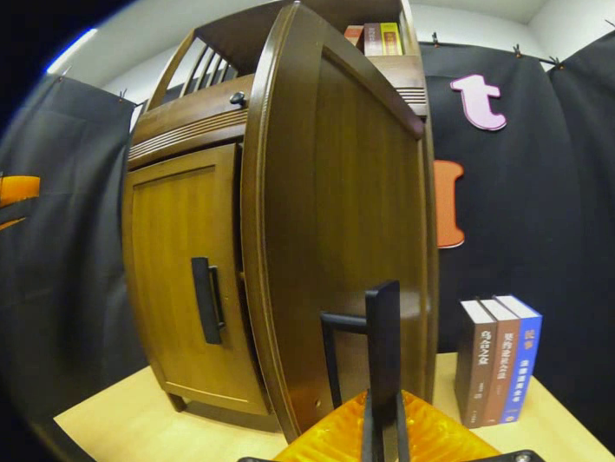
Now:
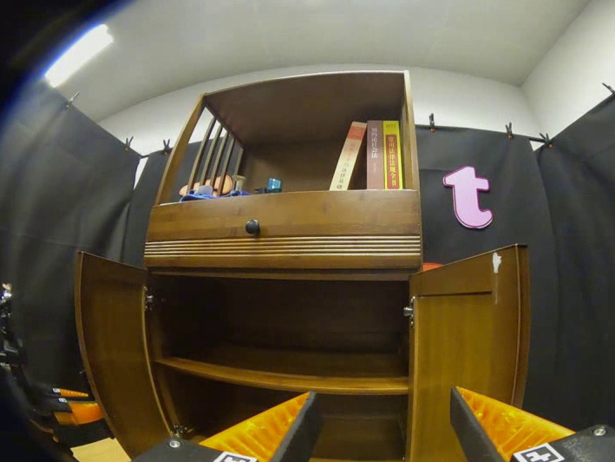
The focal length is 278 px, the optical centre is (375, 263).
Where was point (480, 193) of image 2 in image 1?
[490, 98]
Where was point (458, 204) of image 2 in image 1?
[468, 106]
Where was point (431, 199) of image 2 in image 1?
[439, 99]
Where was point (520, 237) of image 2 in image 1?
[536, 143]
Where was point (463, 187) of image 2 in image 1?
[472, 91]
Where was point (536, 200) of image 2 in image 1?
[551, 112]
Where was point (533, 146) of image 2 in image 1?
[544, 67]
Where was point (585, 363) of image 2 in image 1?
[612, 284]
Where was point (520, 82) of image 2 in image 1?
[526, 21]
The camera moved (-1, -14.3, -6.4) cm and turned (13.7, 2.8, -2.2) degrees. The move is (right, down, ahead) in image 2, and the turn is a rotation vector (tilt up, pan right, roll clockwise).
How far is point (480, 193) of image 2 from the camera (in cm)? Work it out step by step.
In image 1: (490, 98)
Lens distortion: too large to triangulate
Depth by eye ~ 104.5 cm
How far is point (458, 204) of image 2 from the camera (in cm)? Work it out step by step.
In image 1: (468, 106)
Lens distortion: too large to triangulate
Depth by eye ~ 102.0 cm
